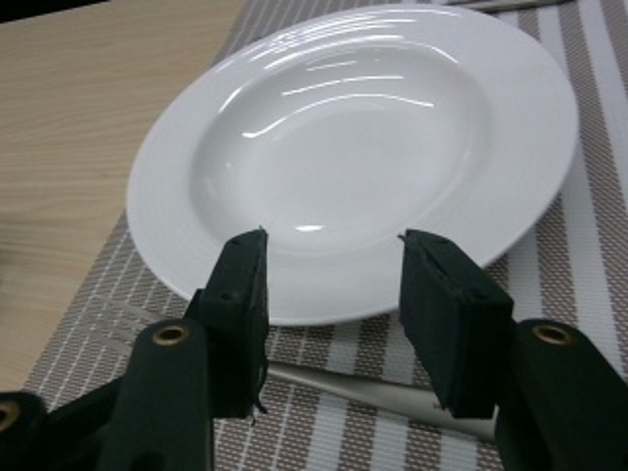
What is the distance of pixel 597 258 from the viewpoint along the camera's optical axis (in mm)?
172

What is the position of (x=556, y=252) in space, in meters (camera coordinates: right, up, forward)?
(0.099, -0.007, 0.178)

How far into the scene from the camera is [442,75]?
22.8 cm

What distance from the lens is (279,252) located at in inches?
7.89

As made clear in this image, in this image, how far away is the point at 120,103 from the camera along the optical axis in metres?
0.354

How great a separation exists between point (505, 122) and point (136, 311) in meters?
0.197

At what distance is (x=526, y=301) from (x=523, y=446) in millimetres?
114

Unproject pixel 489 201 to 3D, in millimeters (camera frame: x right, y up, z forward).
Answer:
(67, 13, 165)

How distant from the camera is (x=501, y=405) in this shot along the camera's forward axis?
0.242 feet

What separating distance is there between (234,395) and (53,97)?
43.2 centimetres

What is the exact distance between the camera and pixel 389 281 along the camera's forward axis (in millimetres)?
154

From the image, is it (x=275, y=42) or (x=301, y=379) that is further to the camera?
(x=275, y=42)

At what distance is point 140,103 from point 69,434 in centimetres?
33.6

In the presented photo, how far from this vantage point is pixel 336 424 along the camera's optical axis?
158 mm

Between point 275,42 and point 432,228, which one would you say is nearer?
point 432,228

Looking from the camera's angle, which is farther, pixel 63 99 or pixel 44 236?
pixel 63 99

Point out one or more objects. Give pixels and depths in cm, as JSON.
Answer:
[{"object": "fork handle", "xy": [344, 385], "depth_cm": 16.1}, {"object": "plate", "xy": [354, 148], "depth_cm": 23.5}]

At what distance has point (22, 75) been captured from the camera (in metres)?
0.455
